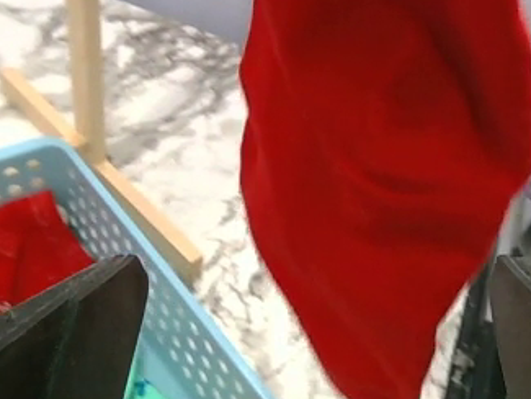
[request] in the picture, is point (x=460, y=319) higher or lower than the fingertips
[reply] lower
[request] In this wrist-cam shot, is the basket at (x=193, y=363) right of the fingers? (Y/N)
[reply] N
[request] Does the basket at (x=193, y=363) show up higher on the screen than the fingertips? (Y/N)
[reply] N
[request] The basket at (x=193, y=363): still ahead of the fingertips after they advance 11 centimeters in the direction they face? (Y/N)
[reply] N
